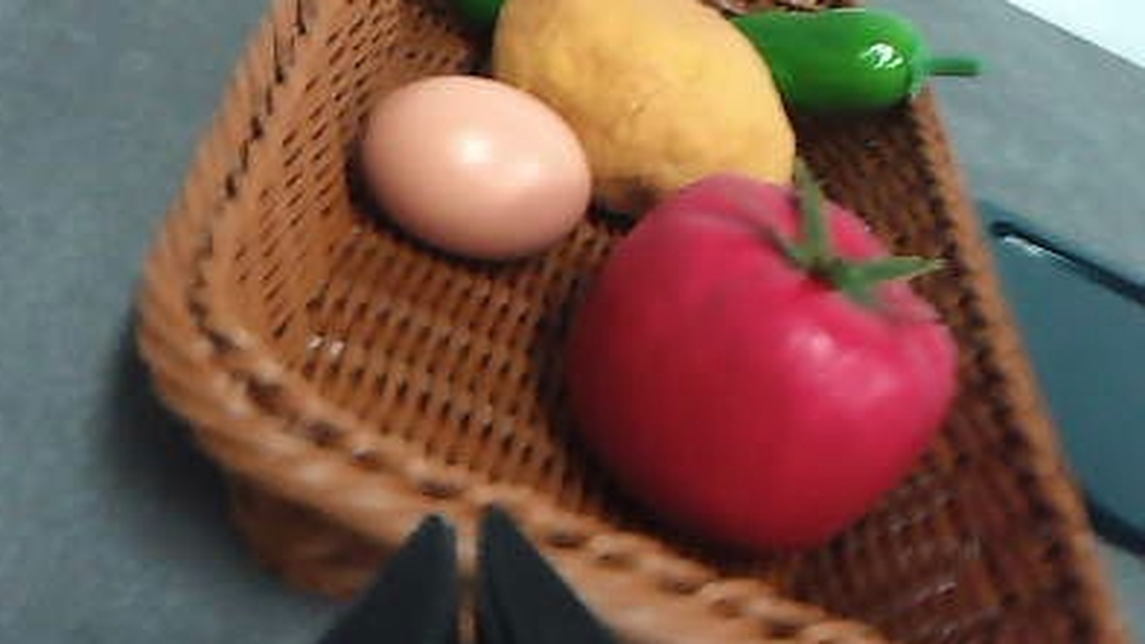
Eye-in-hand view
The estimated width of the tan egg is 6 cm.
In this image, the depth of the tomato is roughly 26 cm.
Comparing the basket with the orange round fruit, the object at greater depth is the orange round fruit.
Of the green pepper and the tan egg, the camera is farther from the green pepper.
